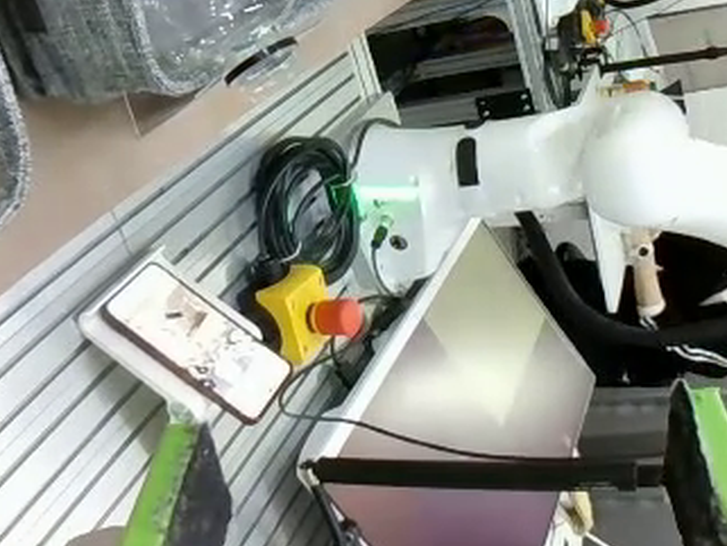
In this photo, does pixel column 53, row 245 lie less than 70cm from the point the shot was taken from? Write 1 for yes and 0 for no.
1
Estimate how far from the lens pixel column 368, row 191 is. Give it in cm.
Depth: 95.8cm.
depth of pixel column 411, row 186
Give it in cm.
Depth: 94.2cm.
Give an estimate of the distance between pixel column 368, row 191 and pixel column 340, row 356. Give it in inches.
That's roughly 7.7in.
